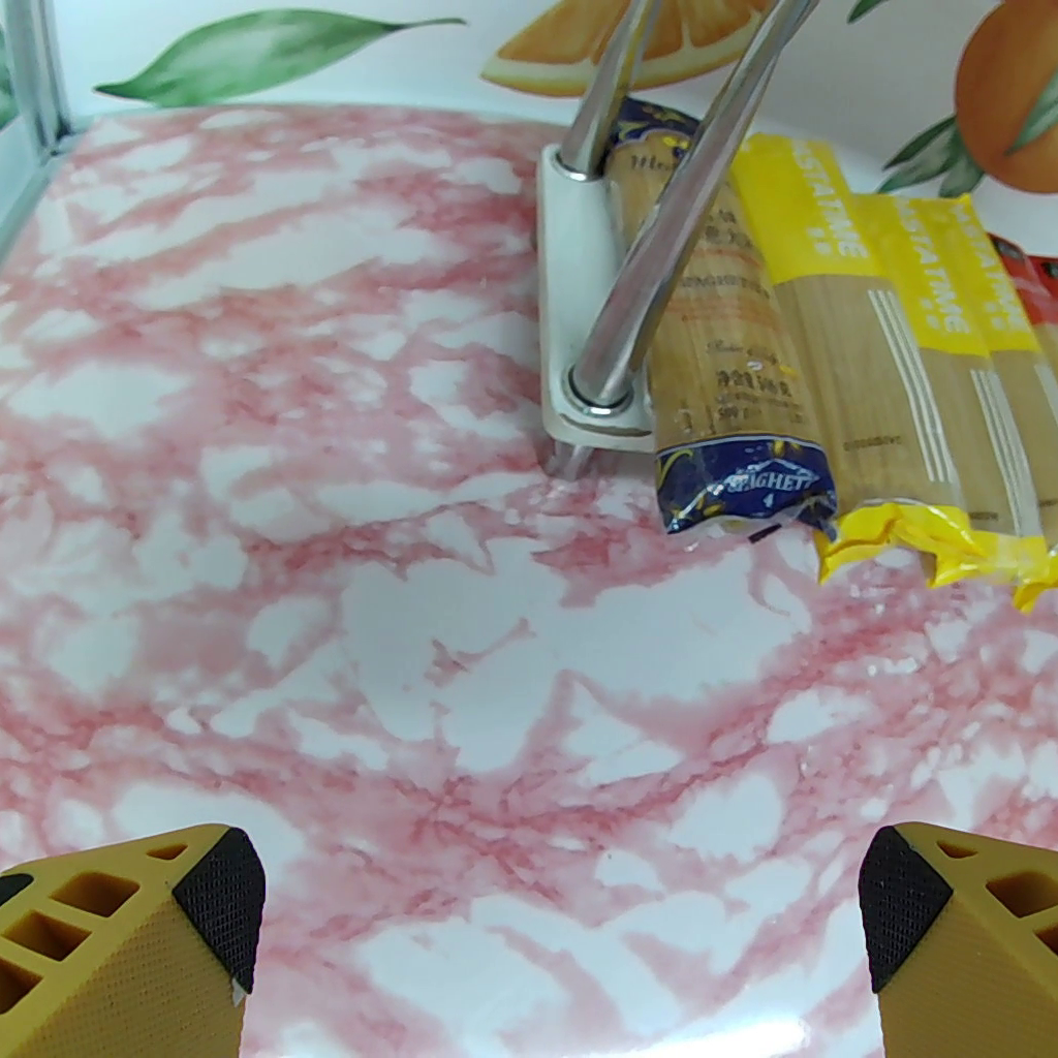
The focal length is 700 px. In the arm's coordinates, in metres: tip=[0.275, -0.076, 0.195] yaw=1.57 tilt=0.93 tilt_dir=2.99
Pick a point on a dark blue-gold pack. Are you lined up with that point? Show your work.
Dark blue-gold pack: at (733, 394)
Where the gripper would land, going straight down: (428, 846)
Error right in the picture: about 0.096 m
Error up in the picture: about 0.158 m
Picture right, in the arm's axes = (cos(yaw), sin(yaw)) = (cos(1.57), sin(1.57)) = (0.001, 1.000)
Picture up, in the arm's axes = (-sin(yaw), cos(yaw)) = (-1.000, 0.001)
Move = error right * picture right + error up * picture up = 0.096 * (0.001, 1.000) + 0.158 * (-1.000, 0.001) = (-0.158, 0.096) m
Goal = tip + move = (0.275, -0.076) + (-0.158, 0.096) = (0.117, 0.020) m
Length of the move = sqrt((-0.158)^2 + 0.096^2) = 0.185 m
Lined up (within 0.02 m)? 0.185 >= 0.02, so no
